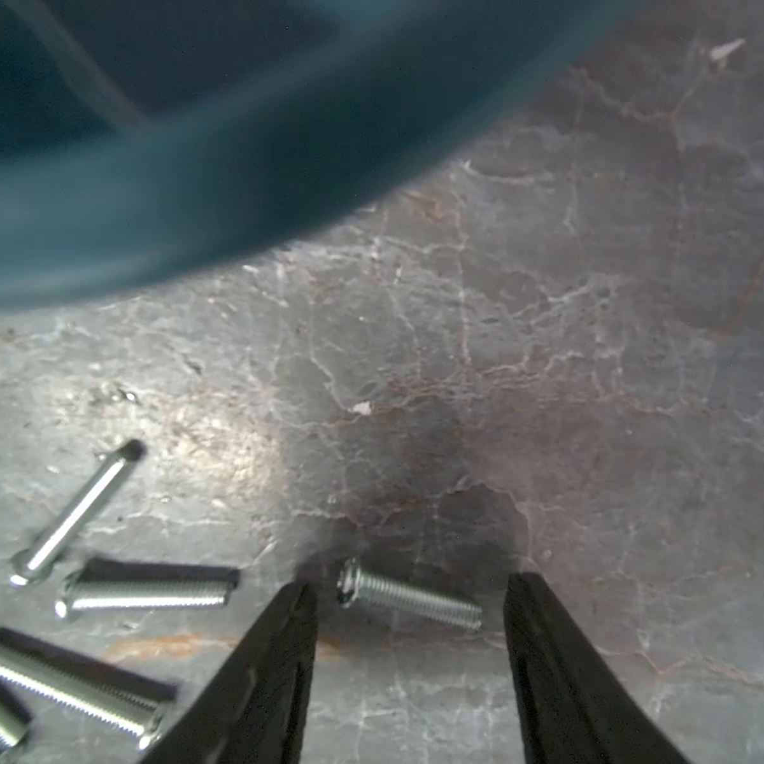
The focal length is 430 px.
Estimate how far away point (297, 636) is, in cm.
8.4
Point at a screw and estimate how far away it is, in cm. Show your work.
Position in the image: (360, 584)
Opposite edges: (339, 580), (479, 605)
Size in the image = √((479 - 339)² + (605 - 580)²) = 142 px
Physical size ≈ 3.5 cm
Distance from the camera = focal length · physical size / size in the image = 430 · 3.5 / 142 = 10.6 cm
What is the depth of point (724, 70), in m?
0.083
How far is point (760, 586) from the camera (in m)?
0.110
